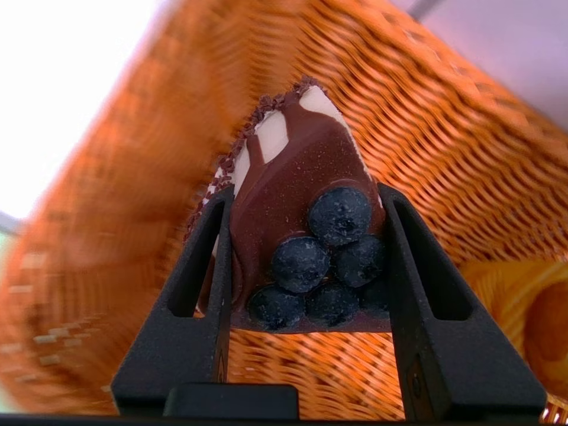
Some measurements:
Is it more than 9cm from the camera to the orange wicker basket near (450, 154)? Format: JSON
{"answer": true}
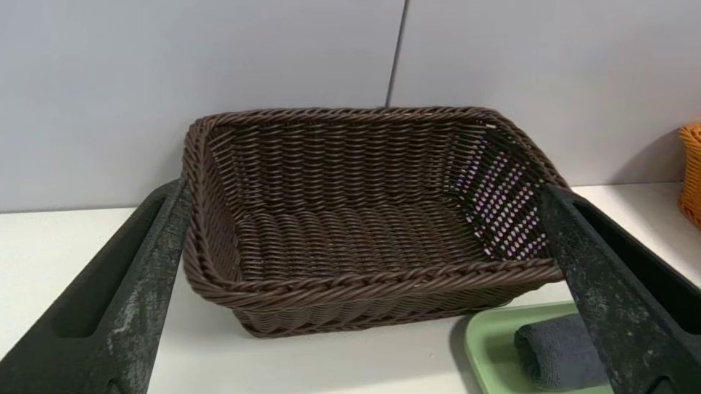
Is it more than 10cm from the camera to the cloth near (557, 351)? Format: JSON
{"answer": true}
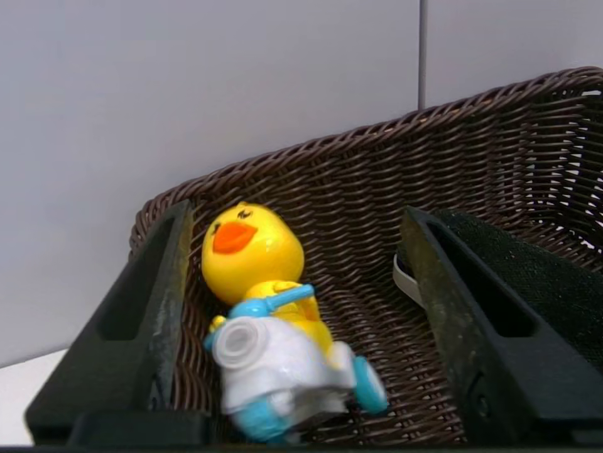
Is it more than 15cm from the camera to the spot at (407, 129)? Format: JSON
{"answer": true}
